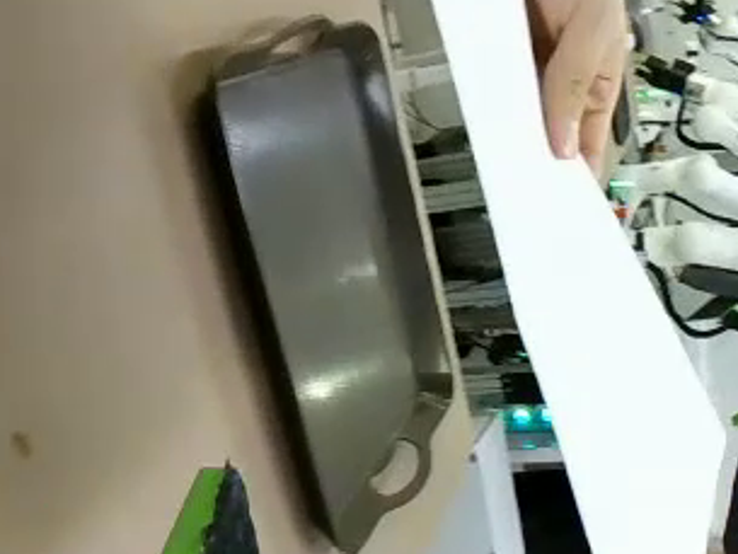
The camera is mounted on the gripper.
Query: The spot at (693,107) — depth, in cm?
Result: about 204.2cm
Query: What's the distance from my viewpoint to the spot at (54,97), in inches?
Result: about 17.8in
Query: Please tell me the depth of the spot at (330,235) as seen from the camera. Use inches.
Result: about 28.5in
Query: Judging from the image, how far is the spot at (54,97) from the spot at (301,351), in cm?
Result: about 28.7cm
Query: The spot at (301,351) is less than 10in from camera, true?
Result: no
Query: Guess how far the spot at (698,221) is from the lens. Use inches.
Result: about 85.6in
